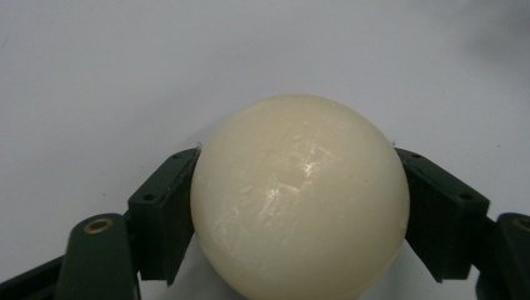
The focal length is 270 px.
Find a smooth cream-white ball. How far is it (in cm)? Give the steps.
Location: (300, 189)
Endpoints: (191, 197), (408, 197)
Span in pixels = 408 - 191 = 217 px
Actual span ~ 6.1 cm
Depth = focal length * actual span / span in pixels = 270 * 6.1 / 217 = 7.6 cm
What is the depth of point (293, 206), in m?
0.07
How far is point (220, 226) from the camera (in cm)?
7.0
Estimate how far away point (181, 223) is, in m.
0.08
